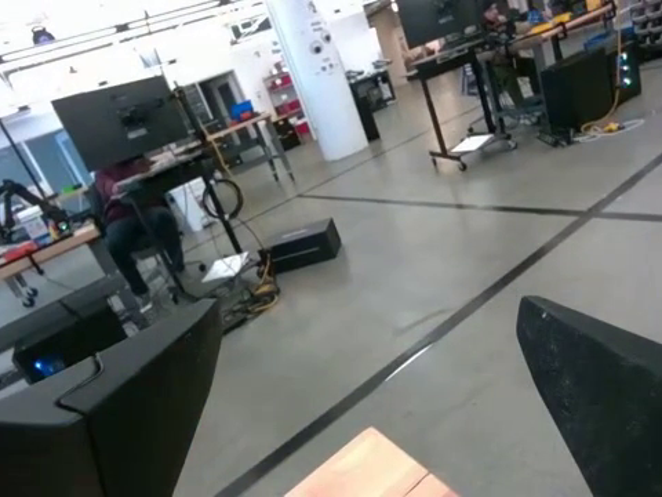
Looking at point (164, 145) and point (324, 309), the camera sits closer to point (324, 309).
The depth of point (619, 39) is 12ft.
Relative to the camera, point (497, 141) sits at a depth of 12ft.
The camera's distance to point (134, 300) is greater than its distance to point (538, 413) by 5ft.
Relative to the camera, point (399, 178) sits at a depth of 12ft.
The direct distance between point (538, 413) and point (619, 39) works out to 12ft.
